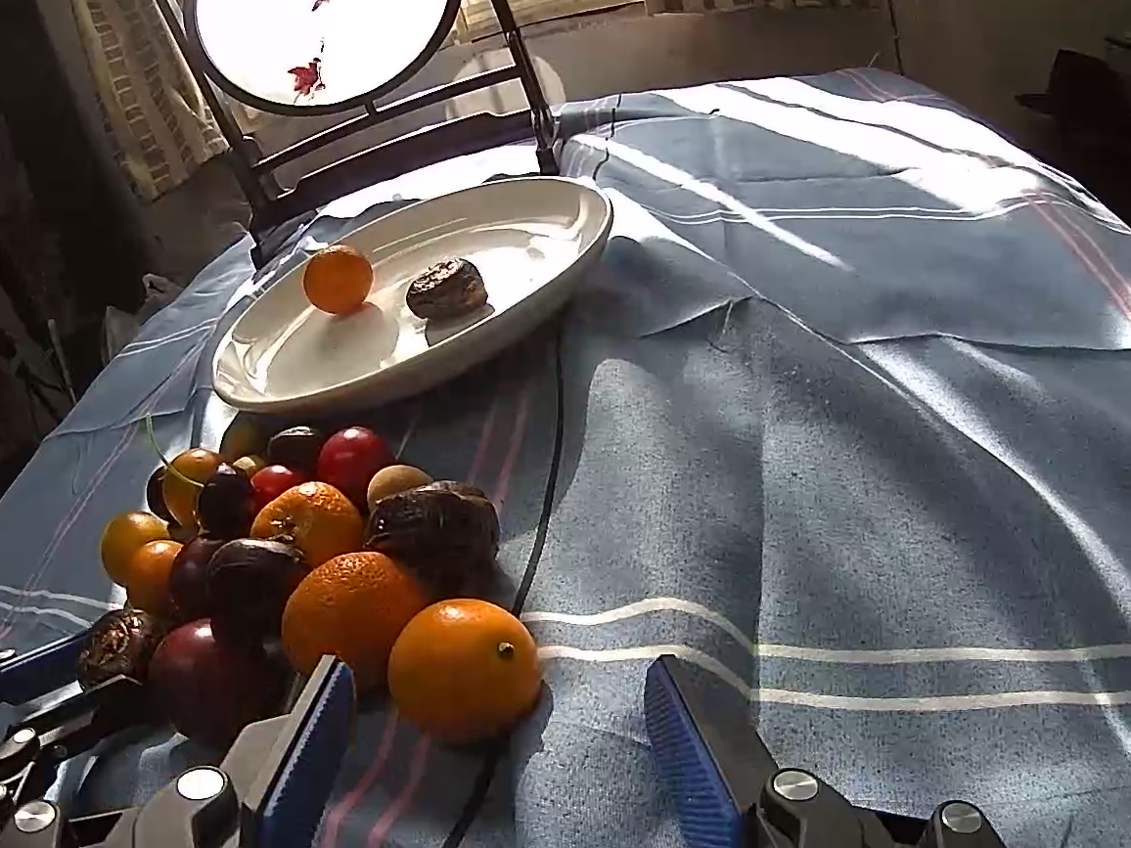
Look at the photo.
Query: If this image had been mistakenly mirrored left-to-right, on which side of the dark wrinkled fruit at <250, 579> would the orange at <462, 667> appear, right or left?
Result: Left.
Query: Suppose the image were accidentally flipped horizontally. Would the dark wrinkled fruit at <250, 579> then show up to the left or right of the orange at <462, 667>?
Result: Right.
